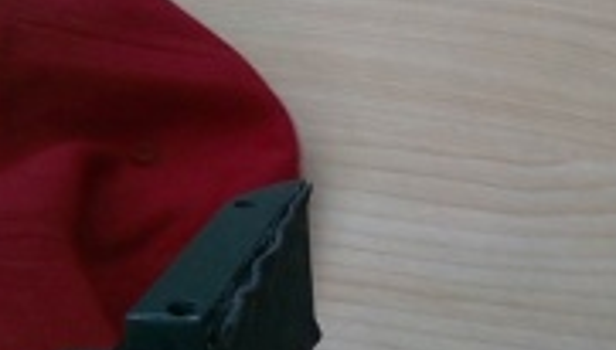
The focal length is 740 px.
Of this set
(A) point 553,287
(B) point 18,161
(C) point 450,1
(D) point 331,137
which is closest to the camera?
(A) point 553,287

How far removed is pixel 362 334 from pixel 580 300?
54 millimetres

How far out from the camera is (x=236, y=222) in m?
0.092

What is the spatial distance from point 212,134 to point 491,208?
81 millimetres

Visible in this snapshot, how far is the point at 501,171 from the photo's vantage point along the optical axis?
0.206m

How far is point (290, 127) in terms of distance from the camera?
218 millimetres

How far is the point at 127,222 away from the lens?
0.664 feet

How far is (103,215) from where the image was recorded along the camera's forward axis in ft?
0.657

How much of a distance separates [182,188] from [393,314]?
69 mm

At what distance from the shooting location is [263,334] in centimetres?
8.3

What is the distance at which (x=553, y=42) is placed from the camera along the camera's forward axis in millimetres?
238

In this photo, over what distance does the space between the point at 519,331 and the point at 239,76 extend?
105mm

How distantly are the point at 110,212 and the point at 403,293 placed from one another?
7.7 cm

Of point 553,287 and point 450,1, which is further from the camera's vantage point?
point 450,1

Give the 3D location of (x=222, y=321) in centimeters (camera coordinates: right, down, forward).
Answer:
(-0.8, 1.4, 7.4)

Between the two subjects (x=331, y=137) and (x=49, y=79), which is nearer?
(x=49, y=79)

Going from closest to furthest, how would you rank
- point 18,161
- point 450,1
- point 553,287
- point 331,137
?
point 553,287, point 18,161, point 331,137, point 450,1

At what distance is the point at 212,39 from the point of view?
0.220m

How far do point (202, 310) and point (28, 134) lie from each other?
150 millimetres

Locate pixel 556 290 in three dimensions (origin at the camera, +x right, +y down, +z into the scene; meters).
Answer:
(0.062, 0.029, 0.175)

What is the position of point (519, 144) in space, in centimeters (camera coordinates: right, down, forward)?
(6.2, -0.9, 21.1)

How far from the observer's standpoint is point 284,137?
216 mm

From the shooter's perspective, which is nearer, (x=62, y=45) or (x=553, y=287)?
(x=553, y=287)
